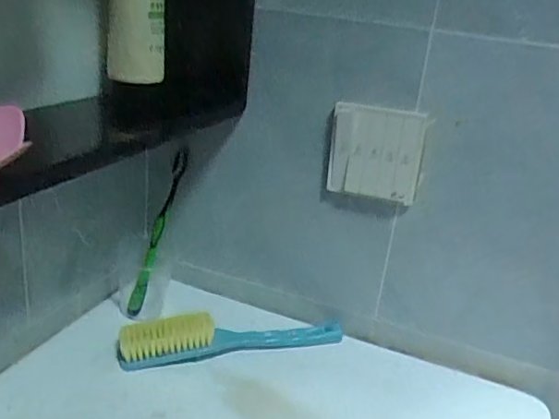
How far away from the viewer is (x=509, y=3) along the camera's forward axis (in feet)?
1.54

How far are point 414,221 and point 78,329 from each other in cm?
35.3

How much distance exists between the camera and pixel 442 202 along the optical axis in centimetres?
53.9

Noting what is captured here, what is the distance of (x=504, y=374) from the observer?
573 millimetres

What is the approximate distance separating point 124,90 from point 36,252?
166 millimetres

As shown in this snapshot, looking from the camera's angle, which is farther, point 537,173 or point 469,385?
point 469,385

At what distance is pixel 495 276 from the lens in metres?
0.55

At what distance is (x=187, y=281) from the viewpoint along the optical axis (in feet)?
2.23

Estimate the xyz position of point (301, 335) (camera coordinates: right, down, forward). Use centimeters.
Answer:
(2.3, 13.3, 60.1)

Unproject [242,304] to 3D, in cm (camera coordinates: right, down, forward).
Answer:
(-4.3, 11.0, 66.4)

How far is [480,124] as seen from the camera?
509 mm

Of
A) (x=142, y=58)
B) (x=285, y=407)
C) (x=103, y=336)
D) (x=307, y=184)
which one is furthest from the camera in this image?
(x=307, y=184)

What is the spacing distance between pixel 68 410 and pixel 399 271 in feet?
1.11

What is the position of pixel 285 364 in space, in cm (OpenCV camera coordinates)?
(0.6, 15.8, 58.0)

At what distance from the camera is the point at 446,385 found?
0.56m

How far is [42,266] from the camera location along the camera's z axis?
528 millimetres

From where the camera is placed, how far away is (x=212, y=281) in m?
0.68

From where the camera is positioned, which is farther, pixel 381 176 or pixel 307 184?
pixel 307 184

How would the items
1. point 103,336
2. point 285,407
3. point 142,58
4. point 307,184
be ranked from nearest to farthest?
point 142,58 < point 285,407 < point 103,336 < point 307,184

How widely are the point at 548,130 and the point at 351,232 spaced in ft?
0.68

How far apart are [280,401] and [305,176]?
9.68 inches

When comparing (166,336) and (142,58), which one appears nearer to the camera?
(142,58)

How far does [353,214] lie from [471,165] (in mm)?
124
